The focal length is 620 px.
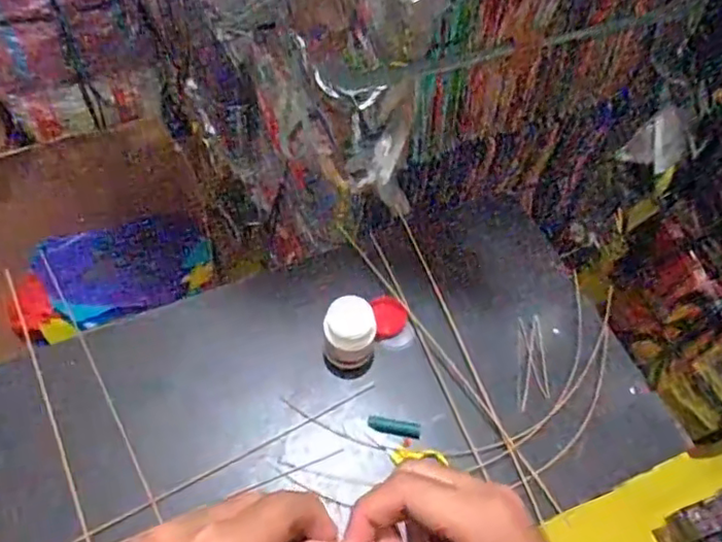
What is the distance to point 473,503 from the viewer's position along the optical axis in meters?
0.297

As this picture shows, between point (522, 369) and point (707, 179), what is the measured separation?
0.744m

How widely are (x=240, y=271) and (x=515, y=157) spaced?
727mm

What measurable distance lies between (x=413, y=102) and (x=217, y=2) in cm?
46.5

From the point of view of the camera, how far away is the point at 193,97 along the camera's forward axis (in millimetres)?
1457

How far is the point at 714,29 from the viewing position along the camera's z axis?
103.7 cm

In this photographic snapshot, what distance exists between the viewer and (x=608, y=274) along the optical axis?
5.007ft

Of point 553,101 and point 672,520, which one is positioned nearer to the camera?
point 553,101

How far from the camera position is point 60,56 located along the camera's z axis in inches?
56.37

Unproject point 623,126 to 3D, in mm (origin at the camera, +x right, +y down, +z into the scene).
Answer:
(477, -263, 1138)

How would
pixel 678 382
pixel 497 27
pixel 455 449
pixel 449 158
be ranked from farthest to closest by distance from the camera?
pixel 678 382 > pixel 449 158 > pixel 497 27 > pixel 455 449

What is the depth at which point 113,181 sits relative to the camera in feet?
4.563

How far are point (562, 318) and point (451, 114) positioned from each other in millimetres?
337

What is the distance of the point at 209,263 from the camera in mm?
1447

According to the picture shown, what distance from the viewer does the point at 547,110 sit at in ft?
3.272

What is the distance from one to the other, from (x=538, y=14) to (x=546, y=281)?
1.166 ft

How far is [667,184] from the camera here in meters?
1.317

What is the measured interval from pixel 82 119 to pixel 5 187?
1.135 feet

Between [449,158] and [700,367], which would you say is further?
[700,367]

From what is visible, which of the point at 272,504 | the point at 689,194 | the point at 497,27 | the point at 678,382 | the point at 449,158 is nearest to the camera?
the point at 272,504

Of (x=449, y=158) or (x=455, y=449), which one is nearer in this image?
(x=455, y=449)

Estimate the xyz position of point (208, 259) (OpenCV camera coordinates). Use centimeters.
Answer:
(-36.1, -2.8, 146.0)

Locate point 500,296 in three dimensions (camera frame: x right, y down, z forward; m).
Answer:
(0.175, 0.032, 0.785)
